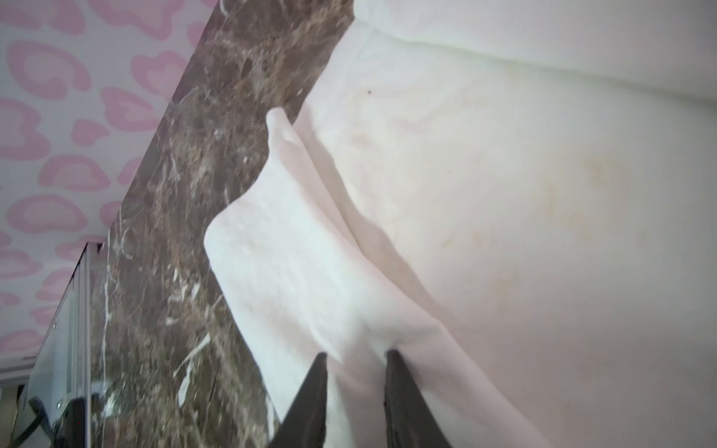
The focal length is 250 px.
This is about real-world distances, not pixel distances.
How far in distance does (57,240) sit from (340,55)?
20.26 inches

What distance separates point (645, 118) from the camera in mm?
62

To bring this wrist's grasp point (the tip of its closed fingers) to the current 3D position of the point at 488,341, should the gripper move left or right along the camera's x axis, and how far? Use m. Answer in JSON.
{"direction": "right", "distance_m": 0.038}

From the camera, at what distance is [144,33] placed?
294 mm

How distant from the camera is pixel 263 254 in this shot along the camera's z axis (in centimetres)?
13.4

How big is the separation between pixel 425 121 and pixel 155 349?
24.0 centimetres

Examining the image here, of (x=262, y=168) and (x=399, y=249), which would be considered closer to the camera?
(x=399, y=249)

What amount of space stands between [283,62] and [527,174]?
151 millimetres

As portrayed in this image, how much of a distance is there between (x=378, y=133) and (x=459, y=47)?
4.1 centimetres

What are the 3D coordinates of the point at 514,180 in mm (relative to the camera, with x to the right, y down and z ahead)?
(48, -12, 76)

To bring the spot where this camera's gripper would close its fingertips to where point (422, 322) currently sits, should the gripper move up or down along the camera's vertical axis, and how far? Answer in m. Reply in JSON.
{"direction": "up", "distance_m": 0.021}

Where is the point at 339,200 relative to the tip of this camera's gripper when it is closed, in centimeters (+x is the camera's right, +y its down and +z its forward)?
(-0.8, -6.1, 2.0)

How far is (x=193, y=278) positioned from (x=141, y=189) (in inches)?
5.88

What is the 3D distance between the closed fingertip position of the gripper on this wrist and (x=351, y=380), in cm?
0.5

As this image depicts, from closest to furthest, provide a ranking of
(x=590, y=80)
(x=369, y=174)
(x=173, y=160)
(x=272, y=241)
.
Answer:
(x=590, y=80) → (x=369, y=174) → (x=272, y=241) → (x=173, y=160)

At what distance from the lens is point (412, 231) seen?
9.3 centimetres

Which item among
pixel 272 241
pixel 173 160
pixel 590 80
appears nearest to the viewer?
pixel 590 80

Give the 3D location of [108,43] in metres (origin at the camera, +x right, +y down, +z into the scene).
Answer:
(-0.280, -0.191, 0.284)

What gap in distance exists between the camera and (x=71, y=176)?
0.34 m

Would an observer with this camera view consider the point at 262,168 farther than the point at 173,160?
No

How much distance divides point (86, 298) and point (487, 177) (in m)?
0.45

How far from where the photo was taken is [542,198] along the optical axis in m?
0.07

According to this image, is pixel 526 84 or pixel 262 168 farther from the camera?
pixel 262 168

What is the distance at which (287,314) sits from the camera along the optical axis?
0.382 ft

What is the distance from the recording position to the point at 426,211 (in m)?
0.09

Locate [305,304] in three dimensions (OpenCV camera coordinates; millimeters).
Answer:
(-22, 33, 112)

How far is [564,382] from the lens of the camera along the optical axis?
0.206 feet
